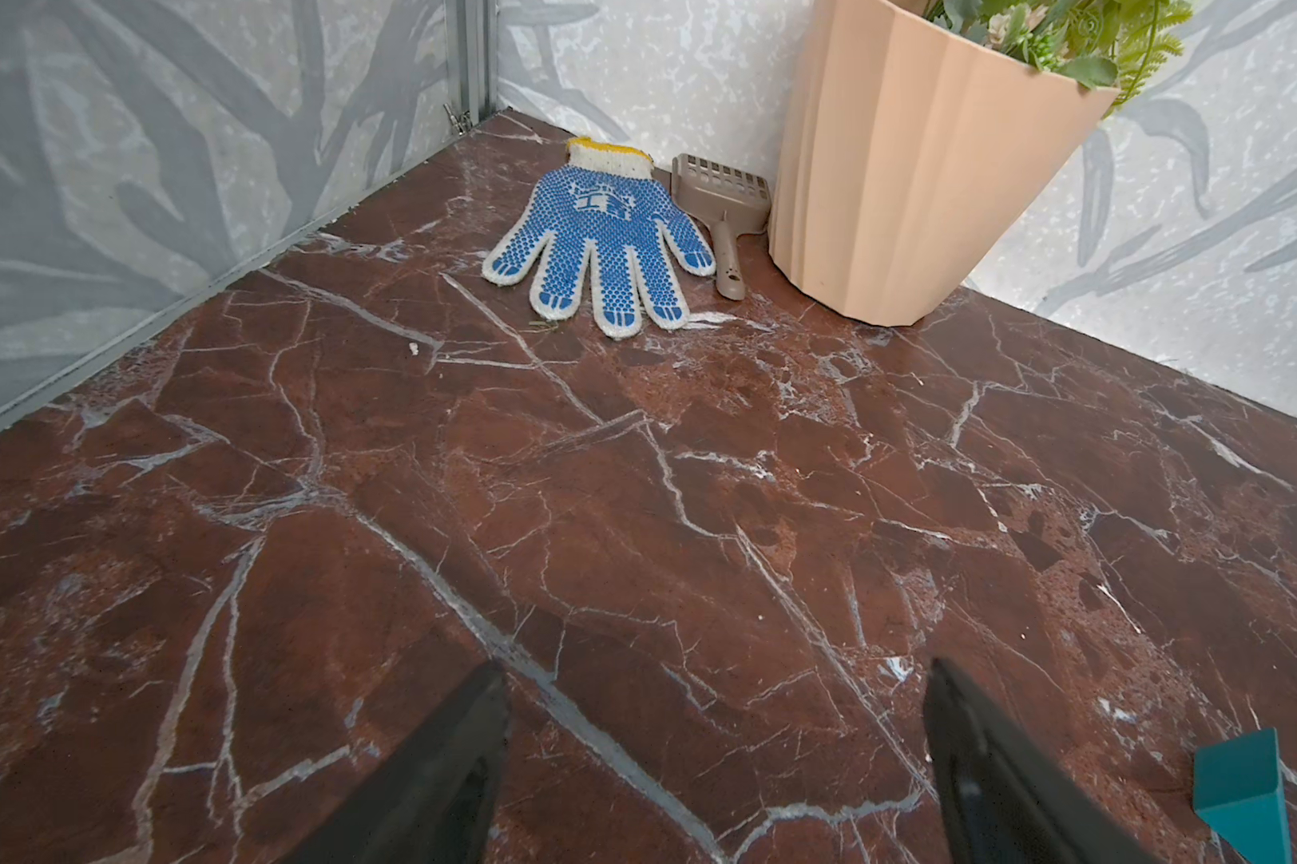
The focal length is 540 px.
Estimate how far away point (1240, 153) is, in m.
0.441
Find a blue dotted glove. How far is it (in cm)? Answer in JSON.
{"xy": [602, 216], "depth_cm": 40.4}
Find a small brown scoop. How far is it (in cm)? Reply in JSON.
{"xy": [725, 196], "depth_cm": 44.5}
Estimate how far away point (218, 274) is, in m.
0.343
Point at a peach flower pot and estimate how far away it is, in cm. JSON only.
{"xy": [933, 133], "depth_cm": 30.3}
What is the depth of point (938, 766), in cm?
8.9
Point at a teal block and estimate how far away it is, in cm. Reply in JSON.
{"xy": [1241, 802], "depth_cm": 22.0}
